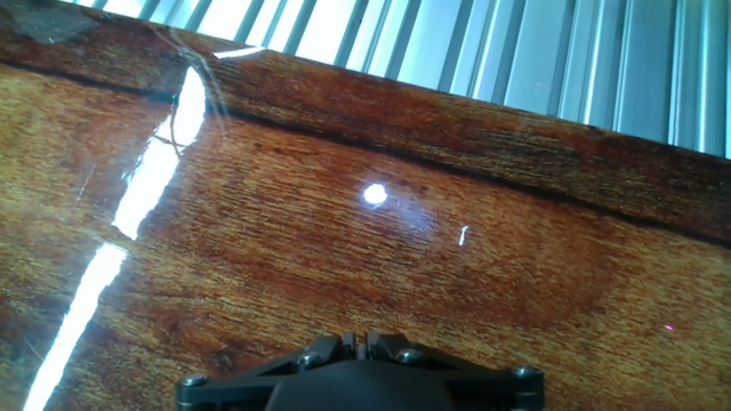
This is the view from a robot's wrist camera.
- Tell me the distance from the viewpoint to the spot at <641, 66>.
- approximately 38.4 centimetres
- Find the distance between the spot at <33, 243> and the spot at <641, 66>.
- approximately 43.8 centimetres
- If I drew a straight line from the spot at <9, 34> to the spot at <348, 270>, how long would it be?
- approximately 32.2 centimetres
